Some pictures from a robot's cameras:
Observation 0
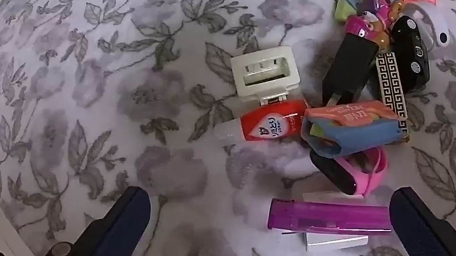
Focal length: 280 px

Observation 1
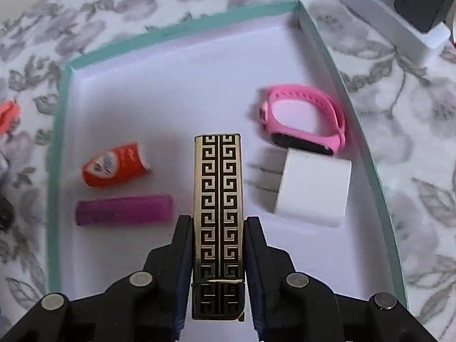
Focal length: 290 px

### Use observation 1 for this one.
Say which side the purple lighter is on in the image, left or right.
left

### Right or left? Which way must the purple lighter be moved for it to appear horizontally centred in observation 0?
left

